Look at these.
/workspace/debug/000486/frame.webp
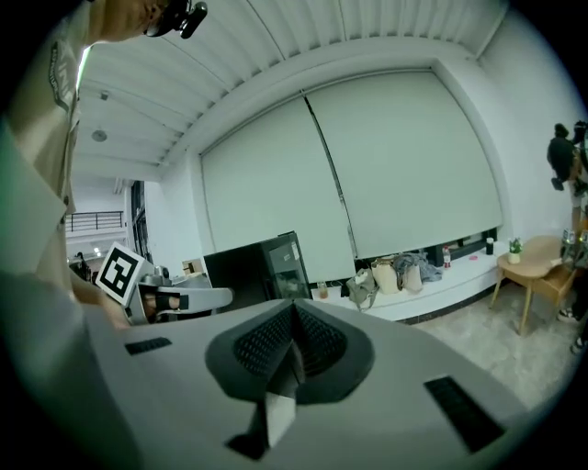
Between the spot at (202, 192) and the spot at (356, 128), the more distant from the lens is the spot at (202, 192).
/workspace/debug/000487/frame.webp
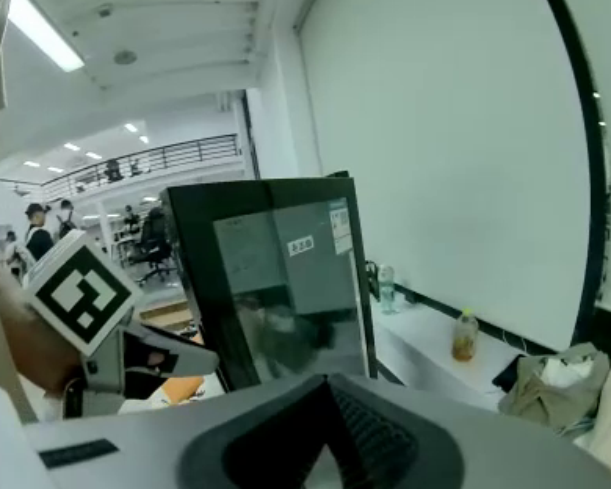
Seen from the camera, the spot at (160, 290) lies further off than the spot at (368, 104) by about 1.812 m.
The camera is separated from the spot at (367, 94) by 1.119 m.
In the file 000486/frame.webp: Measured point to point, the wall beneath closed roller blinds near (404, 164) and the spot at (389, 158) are 0.155 m apart.
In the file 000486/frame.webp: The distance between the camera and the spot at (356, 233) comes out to 1.223 m.
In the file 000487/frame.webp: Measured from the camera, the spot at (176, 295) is 2.684 m away.
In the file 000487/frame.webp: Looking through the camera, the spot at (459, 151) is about 0.701 m away.
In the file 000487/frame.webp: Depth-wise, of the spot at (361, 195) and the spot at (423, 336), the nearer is the spot at (423, 336).
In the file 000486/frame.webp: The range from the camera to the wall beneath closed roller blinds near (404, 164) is 0.979 m.
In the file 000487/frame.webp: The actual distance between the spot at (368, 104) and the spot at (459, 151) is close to 0.632 m.
